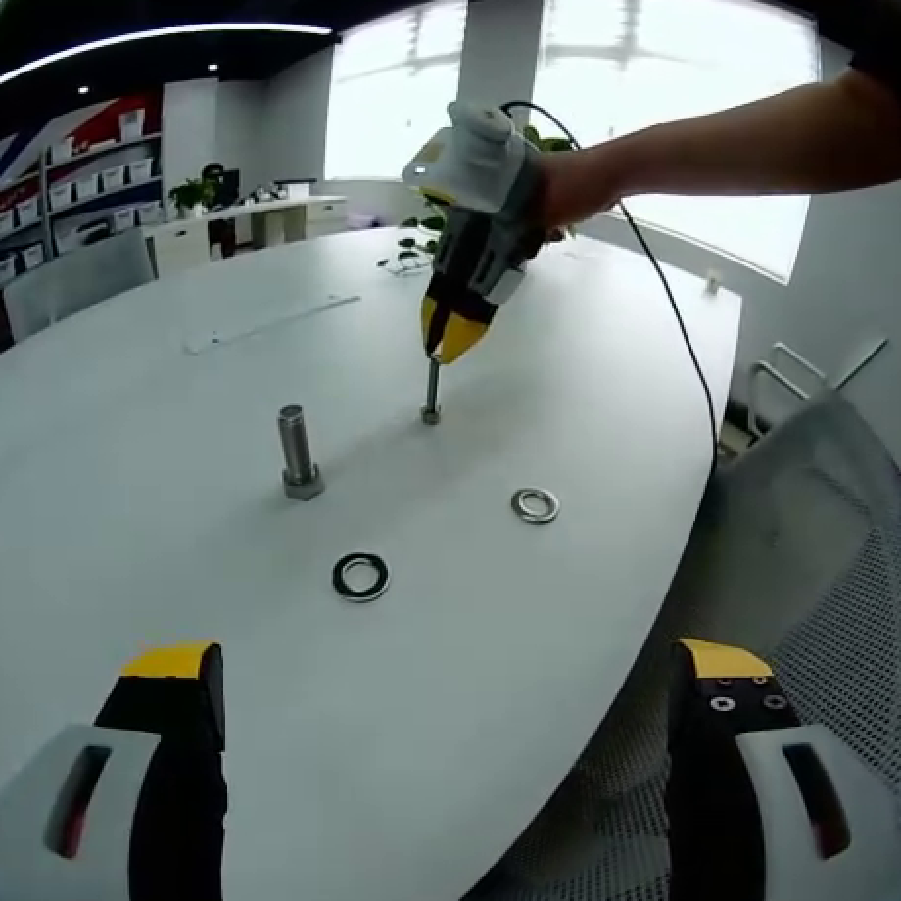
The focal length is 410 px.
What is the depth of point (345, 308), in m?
0.593
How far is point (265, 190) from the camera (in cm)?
270.3
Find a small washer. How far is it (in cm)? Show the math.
Position in the image: (361, 596)
Edge pixels: (333, 577), (388, 577)
Size in the image = 388 − 333 = 55 px
True size ≈ 3.3 cm
Distance from the camera = focal length × true size / size in the image = 410 × 3.3 / 55 = 24.6 cm
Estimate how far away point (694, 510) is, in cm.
30.2
